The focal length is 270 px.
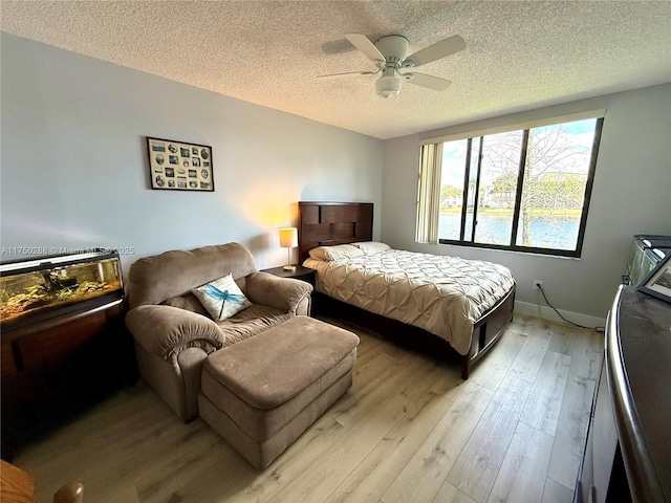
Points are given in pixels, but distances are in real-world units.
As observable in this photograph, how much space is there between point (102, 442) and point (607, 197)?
15.1 feet

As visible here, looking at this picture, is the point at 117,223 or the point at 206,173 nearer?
the point at 117,223

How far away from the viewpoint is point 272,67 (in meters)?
2.09

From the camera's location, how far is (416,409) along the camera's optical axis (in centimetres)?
183

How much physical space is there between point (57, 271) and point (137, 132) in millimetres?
1219

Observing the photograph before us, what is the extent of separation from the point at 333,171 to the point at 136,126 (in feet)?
7.48

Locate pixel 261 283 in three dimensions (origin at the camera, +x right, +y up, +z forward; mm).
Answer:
(-681, -295, 2482)

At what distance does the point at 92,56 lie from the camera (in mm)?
1928

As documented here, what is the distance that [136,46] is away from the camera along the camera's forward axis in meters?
1.82

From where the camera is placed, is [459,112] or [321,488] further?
[459,112]

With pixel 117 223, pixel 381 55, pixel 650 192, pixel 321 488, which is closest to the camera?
pixel 321 488

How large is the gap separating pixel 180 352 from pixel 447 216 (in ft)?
12.1

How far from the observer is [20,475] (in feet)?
1.88

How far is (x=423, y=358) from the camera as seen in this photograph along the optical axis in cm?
242

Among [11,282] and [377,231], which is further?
[377,231]

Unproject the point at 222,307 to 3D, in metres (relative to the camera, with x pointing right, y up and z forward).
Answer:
(-0.91, -0.45, 2.18)

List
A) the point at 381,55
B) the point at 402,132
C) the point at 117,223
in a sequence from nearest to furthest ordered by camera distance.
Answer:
the point at 381,55
the point at 117,223
the point at 402,132

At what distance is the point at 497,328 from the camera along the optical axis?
251cm

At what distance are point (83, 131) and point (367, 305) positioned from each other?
2.67 metres

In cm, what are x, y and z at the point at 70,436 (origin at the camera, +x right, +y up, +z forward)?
(-156, -109, 158)

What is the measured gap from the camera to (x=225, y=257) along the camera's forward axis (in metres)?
2.48

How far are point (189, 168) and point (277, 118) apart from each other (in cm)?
117

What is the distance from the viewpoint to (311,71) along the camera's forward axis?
2.17 meters
